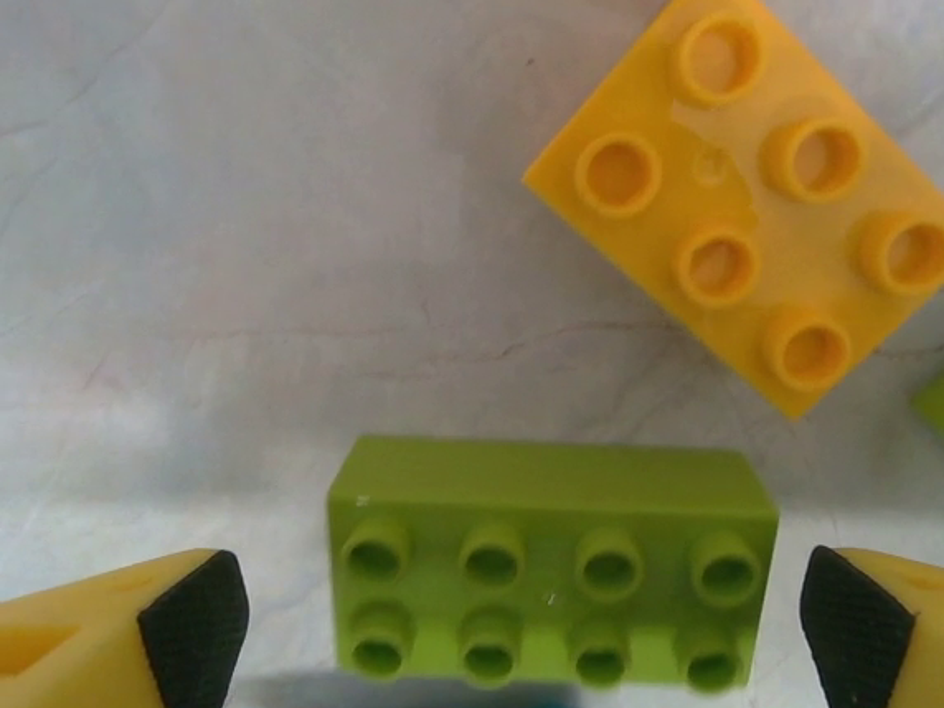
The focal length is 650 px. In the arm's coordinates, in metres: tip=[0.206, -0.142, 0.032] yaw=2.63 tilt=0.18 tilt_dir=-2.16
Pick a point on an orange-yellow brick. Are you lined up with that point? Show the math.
Orange-yellow brick: at (751, 271)
Where the gripper would land: (524, 584)
Gap right in the picture ≈ 0.027 m
Gap up in the picture ≈ 0.046 m
Picture right, in the arm's axes = (cos(yaw), sin(yaw)) = (cos(2.63), sin(2.63)) = (-0.872, 0.490)
Picture up, in the arm's axes = (-sin(yaw), cos(yaw)) = (-0.490, -0.872)
Move = gap right · picture right + gap up · picture up = 0.027 · (-0.872, 0.490) + 0.046 · (-0.490, -0.872) = (-0.046, -0.027) m
Target = tip + move = (0.206, -0.142) + (-0.046, -0.027) = (0.160, -0.169) m
Distance to move = √((-0.046)² + (-0.027)²) = 0.053 m
Lined up (within 0.02 m)? 0.053 ≥ 0.02, so no
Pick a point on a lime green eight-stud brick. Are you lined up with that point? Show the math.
Lime green eight-stud brick: at (553, 560)
Where the gripper would land: (524, 584)
Gap right in the picture ≈ 0.003 m
Gap up in the picture ≈ 0.004 m
Picture right, in the arm's axes = (cos(yaw), sin(yaw)) = (cos(2.63), sin(2.63)) = (-0.872, 0.490)
Picture up, in the arm's axes = (-sin(yaw), cos(yaw)) = (-0.490, -0.872)
Move = gap right · picture right + gap up · picture up = 0.003 · (-0.872, 0.490) + 0.004 · (-0.490, -0.872) = (-0.005, -0.002) m
Target = tip + move = (0.206, -0.142) + (-0.005, -0.002) = (0.201, -0.144) m
Distance to move = √((-0.005)² + (-0.002)²) = 0.005 m
Lined up (within 0.02 m)? 0.005 < 0.02, so yes
